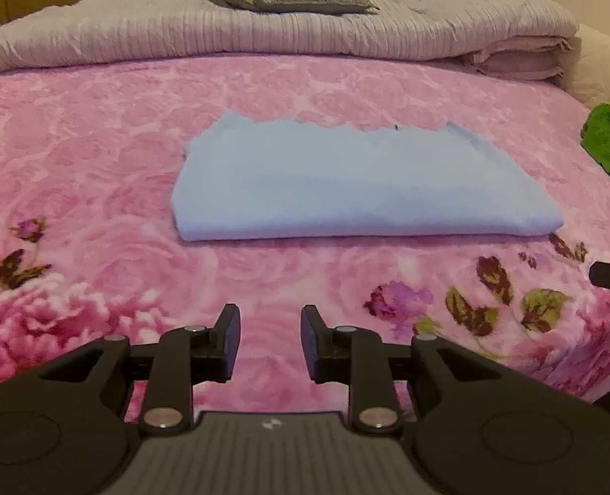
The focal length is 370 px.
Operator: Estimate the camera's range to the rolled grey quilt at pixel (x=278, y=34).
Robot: 761 millimeters
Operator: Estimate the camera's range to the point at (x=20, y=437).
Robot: 45 millimeters
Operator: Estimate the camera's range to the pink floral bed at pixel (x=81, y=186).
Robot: 383 millimeters
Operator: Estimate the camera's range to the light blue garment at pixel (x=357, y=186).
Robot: 372 millimeters
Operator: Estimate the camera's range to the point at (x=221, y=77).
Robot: 660 millimeters
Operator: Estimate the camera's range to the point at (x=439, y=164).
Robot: 456 millimeters
